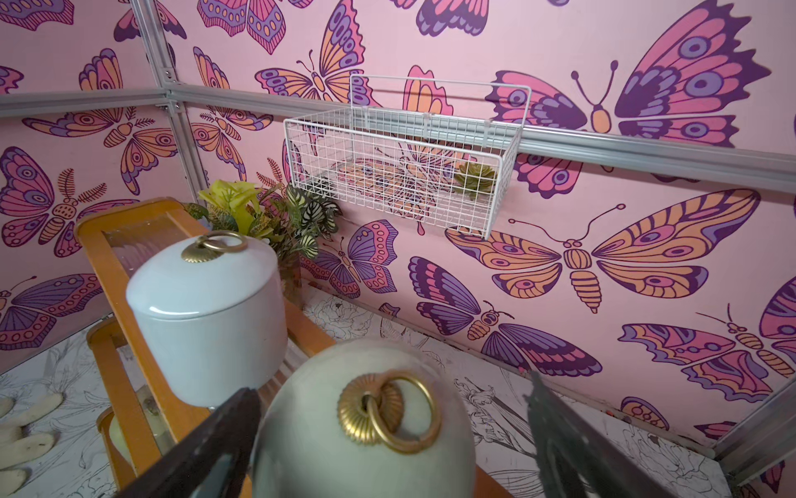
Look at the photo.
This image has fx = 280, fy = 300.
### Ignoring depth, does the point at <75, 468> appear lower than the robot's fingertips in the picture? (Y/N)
Y.

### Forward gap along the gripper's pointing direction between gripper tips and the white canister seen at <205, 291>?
5.5 cm.

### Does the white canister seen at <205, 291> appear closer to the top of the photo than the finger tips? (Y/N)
Y.

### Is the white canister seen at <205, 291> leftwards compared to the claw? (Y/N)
Y

